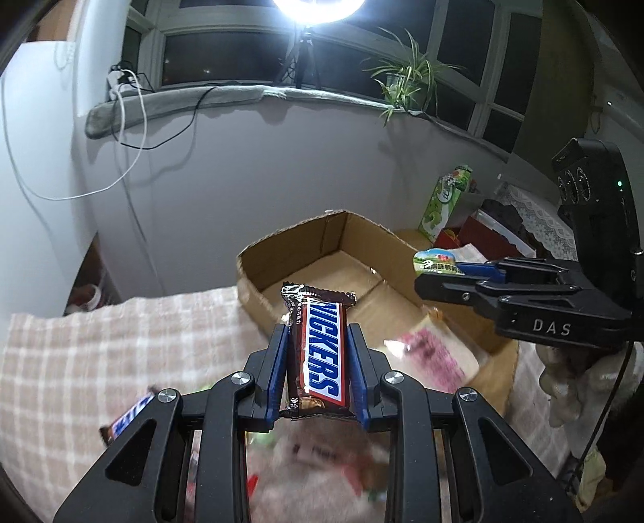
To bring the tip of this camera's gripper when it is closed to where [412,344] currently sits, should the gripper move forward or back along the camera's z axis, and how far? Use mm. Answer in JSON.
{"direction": "forward", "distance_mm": 65}

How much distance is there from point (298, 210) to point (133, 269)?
1.738ft

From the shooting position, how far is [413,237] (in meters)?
0.895

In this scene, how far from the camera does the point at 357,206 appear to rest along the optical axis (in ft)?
2.463

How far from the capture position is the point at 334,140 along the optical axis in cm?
57.7

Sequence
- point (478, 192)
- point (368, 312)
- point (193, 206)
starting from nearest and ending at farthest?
1. point (368, 312)
2. point (193, 206)
3. point (478, 192)

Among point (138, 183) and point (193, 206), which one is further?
point (193, 206)

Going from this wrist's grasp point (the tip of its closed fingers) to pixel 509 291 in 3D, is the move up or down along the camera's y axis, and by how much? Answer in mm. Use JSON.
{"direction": "up", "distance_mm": 23}

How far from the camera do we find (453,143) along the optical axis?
69.8 centimetres

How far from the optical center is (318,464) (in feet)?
0.469

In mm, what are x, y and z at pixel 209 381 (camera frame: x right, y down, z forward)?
(-92, 96, 180)

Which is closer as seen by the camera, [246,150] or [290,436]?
[290,436]

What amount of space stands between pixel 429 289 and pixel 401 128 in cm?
64.3

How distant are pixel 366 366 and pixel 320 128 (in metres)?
0.595

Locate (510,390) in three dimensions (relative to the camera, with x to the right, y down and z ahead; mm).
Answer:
(157, 101, 137)

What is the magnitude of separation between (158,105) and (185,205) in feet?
0.864

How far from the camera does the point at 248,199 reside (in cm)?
60.4

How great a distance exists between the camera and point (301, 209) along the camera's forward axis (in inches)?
26.86

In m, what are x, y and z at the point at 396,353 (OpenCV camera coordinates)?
(0.065, 0.071, 0.188)

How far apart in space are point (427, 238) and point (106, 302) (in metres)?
1.134

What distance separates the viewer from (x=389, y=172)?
70.6cm

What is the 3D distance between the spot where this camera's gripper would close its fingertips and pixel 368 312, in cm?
14.4

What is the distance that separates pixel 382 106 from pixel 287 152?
11.28 inches

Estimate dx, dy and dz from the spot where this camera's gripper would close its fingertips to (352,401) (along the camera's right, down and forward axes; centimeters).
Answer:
(1.3, 1.4, -5.0)

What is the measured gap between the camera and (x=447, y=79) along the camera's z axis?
118.0 centimetres

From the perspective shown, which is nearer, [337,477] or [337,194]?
[337,477]

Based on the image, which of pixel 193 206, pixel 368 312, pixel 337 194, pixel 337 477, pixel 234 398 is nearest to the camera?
pixel 234 398
